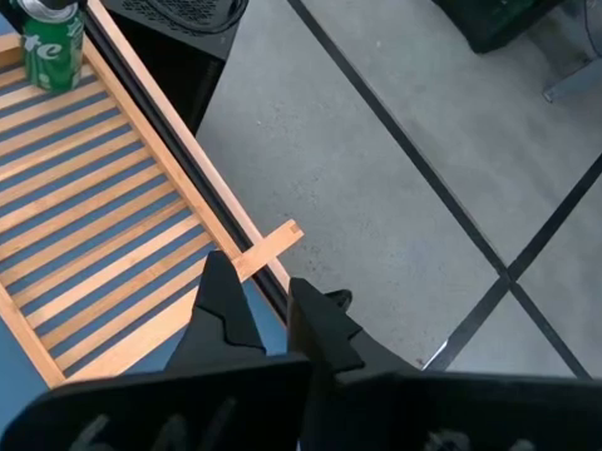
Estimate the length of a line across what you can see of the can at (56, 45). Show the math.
Actual span: about 5.6 cm
Edge pixels: (23, 45), (80, 45)
Span in pixels = 80 - 23 = 57 px
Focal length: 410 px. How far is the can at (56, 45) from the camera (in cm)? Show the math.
Depth = focal length * actual span / span in pixels = 410 * 5.6 / 57 = 40.3 cm
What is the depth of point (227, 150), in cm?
150.9
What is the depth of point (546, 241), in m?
1.92
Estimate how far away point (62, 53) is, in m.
0.43
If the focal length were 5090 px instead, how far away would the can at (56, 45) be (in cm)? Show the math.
Depth = focal length * actual span / span in pixels = 5090 * 5.6 / 57 = 500.1 cm
